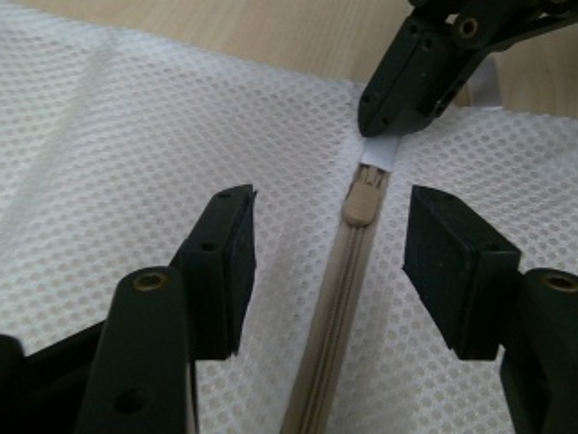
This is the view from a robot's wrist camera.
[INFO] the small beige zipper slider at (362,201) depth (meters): 0.140
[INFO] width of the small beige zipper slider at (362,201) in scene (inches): 0.4
